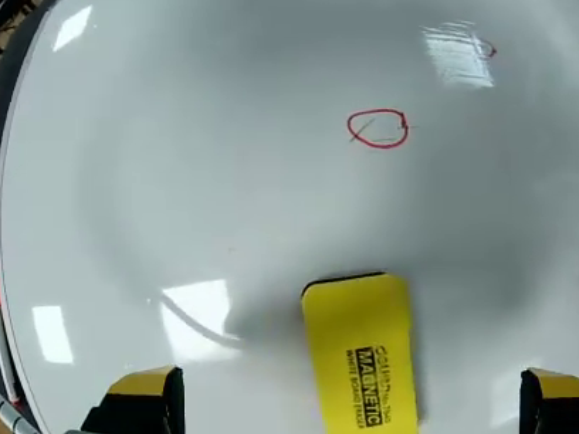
1. what depth is pixel (x=152, y=112) at
Report lengths in inches.
approximately 7.0 inches
2. How far back from the lens is the eraser seen at (x=362, y=370) (inches)?
approximately 4.8 inches
3. Work out how far pixel (x=152, y=112) is from the eraser seen at (x=362, y=370). Report lengths in inches.
approximately 7.8 inches
4. From this vantage point, how far off is pixel (x=297, y=256) (inches)?
approximately 6.2 inches
